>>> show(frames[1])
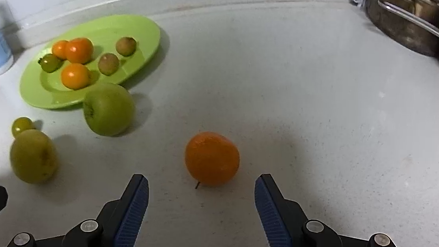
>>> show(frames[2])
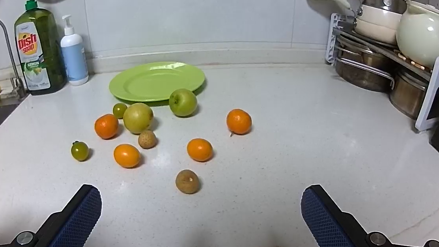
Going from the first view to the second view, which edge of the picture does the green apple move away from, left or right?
left
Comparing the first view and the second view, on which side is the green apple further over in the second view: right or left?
right
